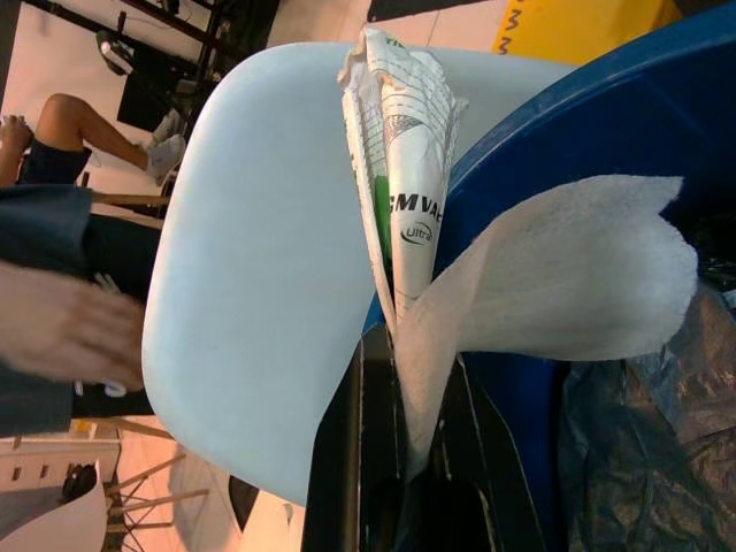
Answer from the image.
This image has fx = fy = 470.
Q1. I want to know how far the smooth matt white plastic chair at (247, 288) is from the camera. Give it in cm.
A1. 30.8 centimeters.

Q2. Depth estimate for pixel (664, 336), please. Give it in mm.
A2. 78 millimeters.

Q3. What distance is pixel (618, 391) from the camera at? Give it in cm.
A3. 25.6 centimeters.

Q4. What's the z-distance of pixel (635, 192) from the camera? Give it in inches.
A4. 2.8 inches.

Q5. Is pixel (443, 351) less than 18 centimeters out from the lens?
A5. Yes.

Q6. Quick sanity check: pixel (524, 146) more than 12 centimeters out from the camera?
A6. Yes.

